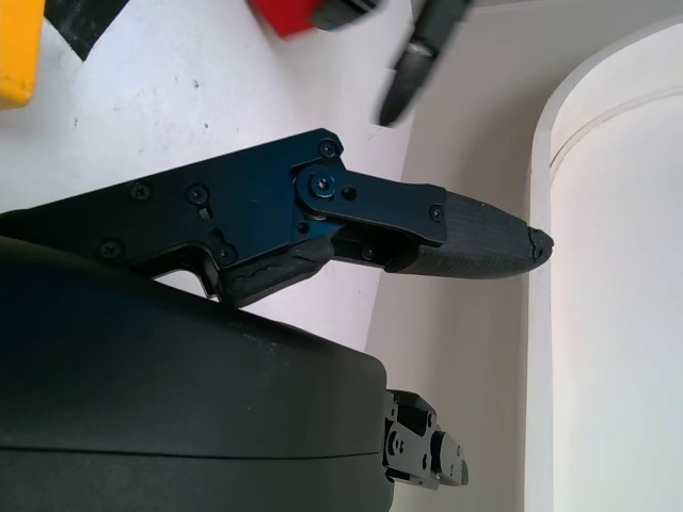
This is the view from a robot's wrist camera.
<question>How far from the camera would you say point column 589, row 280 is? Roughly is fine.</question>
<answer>103 centimeters</answer>
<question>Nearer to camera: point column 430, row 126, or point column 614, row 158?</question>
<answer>point column 614, row 158</answer>
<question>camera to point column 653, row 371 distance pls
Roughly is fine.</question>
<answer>86 centimeters</answer>
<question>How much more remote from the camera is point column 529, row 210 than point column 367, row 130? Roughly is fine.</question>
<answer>25 centimeters</answer>
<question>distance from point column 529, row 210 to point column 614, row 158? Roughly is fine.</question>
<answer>53 centimeters</answer>
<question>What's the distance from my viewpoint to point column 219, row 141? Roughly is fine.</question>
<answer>30 centimeters</answer>
